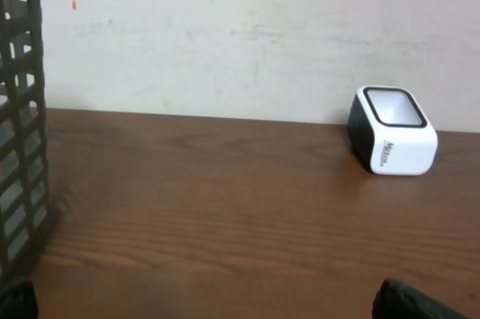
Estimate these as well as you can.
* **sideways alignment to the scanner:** 0.24 m to the right
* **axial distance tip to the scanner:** 0.36 m
